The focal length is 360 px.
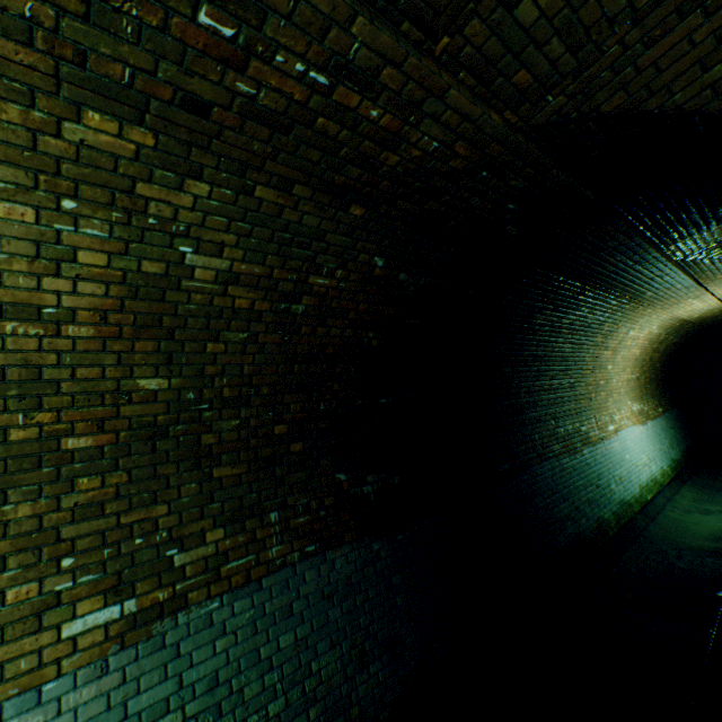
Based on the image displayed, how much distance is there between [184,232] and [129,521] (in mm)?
1997

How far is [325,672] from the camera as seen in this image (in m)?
2.98

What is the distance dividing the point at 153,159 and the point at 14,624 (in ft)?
8.93

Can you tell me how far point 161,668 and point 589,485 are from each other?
739cm

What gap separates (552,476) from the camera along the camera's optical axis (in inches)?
247

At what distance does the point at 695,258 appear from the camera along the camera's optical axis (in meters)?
5.54

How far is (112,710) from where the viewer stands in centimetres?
219

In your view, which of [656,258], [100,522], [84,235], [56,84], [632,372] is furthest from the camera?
[632,372]

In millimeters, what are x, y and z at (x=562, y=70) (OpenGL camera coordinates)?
(1150, 1660, -2062)

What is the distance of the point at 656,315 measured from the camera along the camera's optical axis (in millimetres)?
8766

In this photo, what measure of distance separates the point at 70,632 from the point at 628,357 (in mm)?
11986

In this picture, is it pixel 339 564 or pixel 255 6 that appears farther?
pixel 339 564

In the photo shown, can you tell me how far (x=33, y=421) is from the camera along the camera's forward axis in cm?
221

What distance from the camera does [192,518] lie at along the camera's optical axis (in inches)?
108

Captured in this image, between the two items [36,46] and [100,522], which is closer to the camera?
[36,46]

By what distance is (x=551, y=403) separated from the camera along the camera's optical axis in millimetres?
6980

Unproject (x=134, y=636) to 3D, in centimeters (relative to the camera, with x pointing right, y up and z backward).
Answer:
(-148, -180, -236)

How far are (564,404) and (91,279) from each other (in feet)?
25.9

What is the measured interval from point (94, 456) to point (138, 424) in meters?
0.31

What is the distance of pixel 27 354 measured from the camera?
2.12 meters

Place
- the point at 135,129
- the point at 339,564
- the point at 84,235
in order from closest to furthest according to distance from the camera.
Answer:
the point at 135,129 → the point at 84,235 → the point at 339,564

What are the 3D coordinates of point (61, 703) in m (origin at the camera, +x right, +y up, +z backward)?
(-1.72, -1.97, -2.07)

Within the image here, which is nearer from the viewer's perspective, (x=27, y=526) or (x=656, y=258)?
(x=27, y=526)
